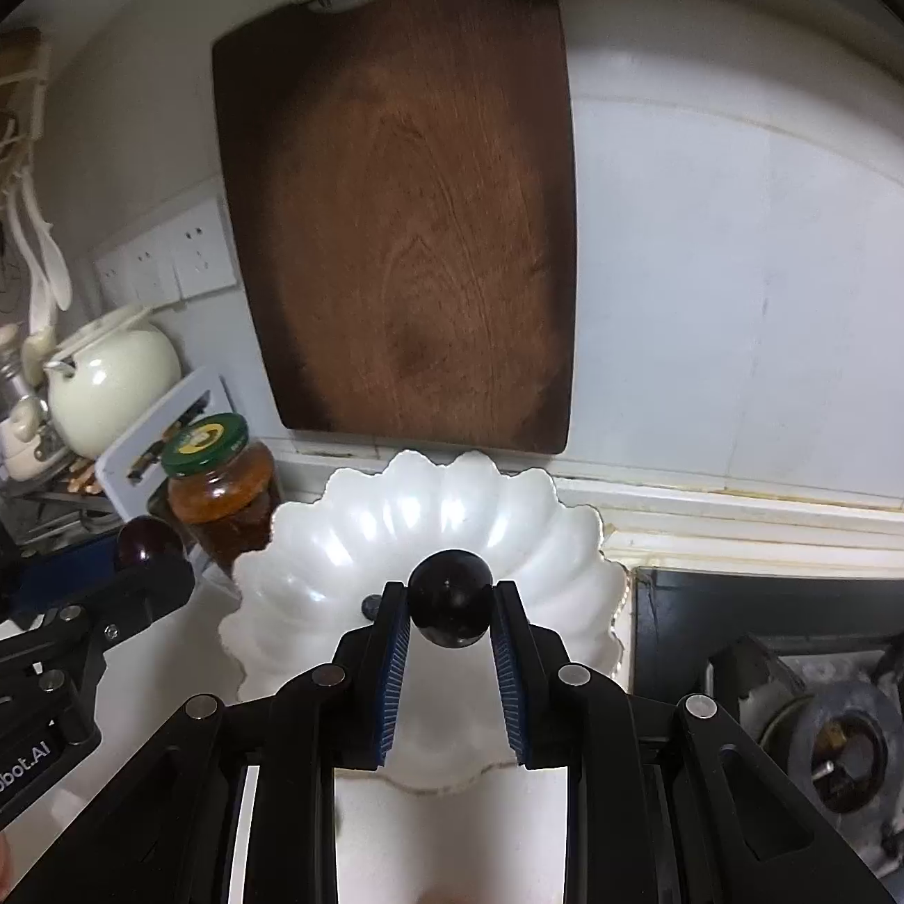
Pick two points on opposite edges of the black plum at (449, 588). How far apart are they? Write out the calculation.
Actual size ≈ 2.9 cm
Edge pixels: (447, 648), (451, 550)
Apparent size = √((451 − 447)² + (648 − 550)²) = 98 px
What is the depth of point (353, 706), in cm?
7.4
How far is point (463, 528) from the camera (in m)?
0.380
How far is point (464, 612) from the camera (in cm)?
11.3
